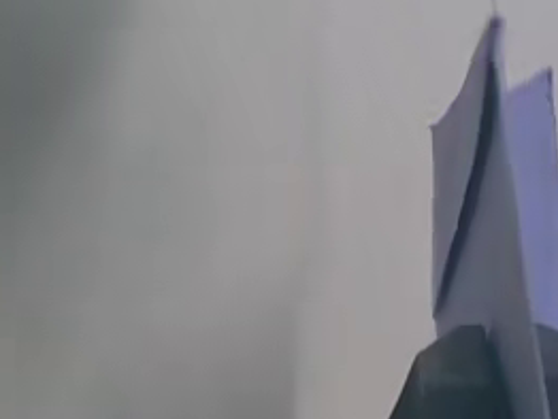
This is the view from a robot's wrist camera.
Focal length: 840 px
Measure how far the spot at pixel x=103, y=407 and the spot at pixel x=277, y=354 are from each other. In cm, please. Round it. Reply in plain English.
The distance is about 5 centimeters.
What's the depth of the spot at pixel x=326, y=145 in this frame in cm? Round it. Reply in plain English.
About 28 centimeters.
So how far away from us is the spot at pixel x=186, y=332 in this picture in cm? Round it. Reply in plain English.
Roughly 20 centimeters.
